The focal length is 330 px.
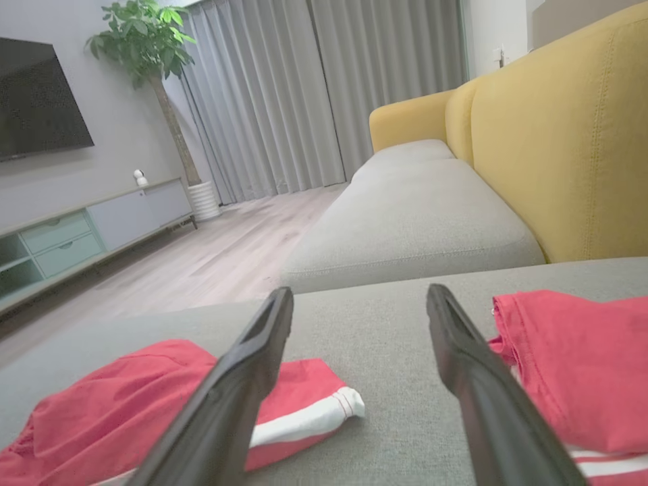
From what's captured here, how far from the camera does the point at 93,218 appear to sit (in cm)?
231.1

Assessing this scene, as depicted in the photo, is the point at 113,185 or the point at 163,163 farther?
the point at 163,163

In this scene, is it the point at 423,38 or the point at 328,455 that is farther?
the point at 423,38

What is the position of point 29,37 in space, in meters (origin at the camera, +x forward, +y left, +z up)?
(2.439, 2.007, 1.402)

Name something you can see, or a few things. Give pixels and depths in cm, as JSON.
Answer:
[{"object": "garment", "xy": [105, 406], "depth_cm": 25.9}]

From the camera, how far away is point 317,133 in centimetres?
382.1

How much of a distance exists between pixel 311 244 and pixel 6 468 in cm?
61.7

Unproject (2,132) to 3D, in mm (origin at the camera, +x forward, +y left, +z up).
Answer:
(2128, 1920, 658)

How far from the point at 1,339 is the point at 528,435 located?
8.012 ft

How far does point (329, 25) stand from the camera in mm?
3433

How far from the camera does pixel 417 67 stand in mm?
3368

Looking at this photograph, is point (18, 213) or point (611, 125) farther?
point (18, 213)

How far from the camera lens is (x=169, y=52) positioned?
3168 mm

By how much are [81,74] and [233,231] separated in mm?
1675

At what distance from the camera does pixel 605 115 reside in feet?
1.430

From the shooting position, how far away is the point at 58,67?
8.335ft

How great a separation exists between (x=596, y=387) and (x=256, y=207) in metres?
3.614

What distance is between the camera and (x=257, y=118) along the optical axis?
12.874ft
